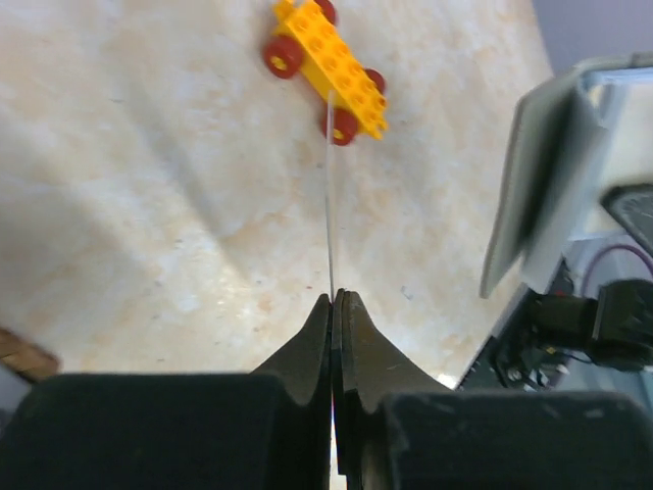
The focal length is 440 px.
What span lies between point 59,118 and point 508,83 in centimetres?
46.5

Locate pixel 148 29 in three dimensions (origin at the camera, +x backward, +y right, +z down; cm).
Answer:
(-26.0, -10.4, -12.6)

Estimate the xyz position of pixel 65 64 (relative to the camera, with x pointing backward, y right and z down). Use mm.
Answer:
(-234, -137, -94)

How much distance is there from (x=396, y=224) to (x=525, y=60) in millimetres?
317

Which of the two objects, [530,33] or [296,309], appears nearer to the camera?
[296,309]

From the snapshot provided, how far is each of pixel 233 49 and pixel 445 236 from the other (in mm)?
254

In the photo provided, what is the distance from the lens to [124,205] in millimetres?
251

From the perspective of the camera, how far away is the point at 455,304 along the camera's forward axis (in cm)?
43.7

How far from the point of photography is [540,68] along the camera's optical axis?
557 millimetres

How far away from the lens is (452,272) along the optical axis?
1.426 ft

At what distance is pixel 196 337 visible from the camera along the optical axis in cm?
27.4

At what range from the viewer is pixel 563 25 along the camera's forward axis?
22.83 inches

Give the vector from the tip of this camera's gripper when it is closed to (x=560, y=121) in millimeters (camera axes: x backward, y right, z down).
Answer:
(-40, 98, -73)

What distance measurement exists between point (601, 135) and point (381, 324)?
0.238 meters

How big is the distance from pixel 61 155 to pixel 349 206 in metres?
0.198

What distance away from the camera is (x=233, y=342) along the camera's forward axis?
0.289m

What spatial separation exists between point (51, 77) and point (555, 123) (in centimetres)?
24.7

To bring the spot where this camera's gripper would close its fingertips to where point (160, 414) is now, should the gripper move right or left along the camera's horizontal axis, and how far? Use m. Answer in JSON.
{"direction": "left", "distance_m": 0.017}

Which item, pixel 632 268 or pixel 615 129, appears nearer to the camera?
pixel 615 129

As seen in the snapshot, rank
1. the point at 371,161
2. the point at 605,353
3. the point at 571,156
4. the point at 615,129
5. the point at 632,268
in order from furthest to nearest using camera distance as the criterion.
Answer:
the point at 632,268
the point at 605,353
the point at 371,161
the point at 615,129
the point at 571,156

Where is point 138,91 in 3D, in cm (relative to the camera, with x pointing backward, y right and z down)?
(-25.6, -10.8, -8.8)

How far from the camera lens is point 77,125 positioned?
9.32 inches

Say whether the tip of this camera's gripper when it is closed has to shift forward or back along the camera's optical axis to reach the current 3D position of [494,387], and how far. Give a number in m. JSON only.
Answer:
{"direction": "back", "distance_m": 0.116}

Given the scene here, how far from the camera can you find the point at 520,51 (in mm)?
527

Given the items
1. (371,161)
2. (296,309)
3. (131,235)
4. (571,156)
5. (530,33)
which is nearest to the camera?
(571,156)

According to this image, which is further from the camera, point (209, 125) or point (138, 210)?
point (209, 125)

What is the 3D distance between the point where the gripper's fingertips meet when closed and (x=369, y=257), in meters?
0.219
